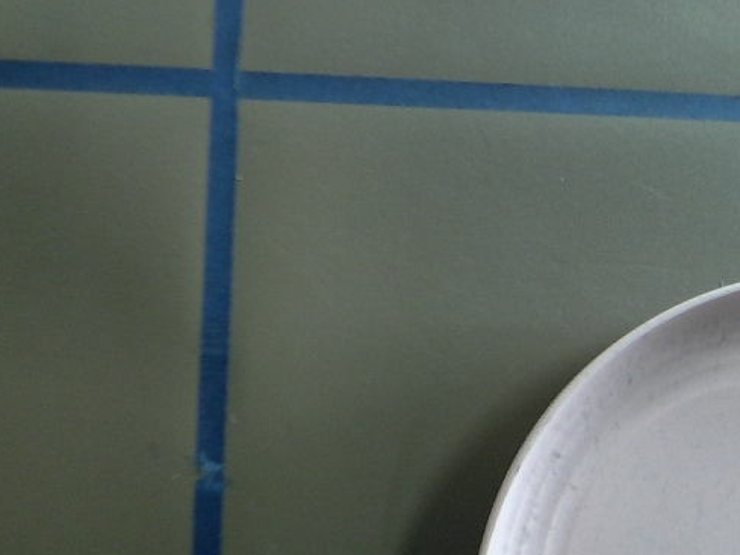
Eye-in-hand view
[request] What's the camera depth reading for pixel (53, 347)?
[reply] 21.0 cm
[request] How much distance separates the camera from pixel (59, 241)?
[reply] 20.8 cm
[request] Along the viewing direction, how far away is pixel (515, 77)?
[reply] 21.8 cm
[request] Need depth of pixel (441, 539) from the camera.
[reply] 22.1 cm
